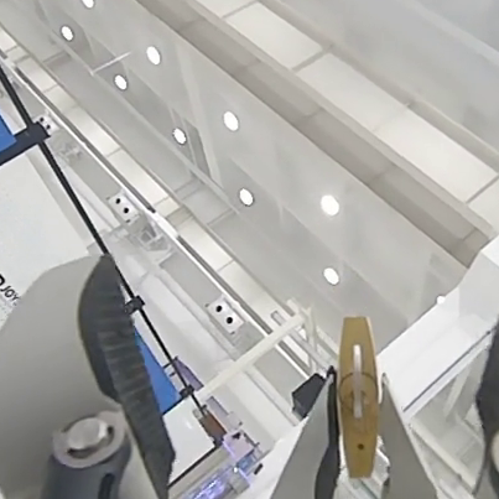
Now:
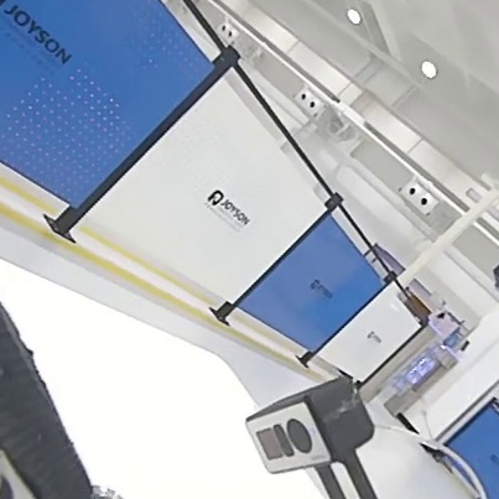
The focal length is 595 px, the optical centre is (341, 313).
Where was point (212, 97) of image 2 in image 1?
[8, 172]
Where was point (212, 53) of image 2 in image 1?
[17, 128]
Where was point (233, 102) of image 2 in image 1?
[33, 183]
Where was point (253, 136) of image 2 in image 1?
[51, 224]
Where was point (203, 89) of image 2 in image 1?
out of view
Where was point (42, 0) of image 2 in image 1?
out of view
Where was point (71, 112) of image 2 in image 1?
out of view
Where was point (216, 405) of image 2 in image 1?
out of view
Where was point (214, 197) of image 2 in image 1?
out of view
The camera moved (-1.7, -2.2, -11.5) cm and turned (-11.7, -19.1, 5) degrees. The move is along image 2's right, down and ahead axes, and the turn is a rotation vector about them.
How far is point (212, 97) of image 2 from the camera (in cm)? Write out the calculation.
Match in image 1: (8, 172)
Lens distortion: too large to triangulate
Depth: about 271.4 cm
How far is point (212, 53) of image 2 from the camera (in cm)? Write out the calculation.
Match in image 1: (17, 128)
Lens distortion: too large to triangulate
Depth: about 256.4 cm
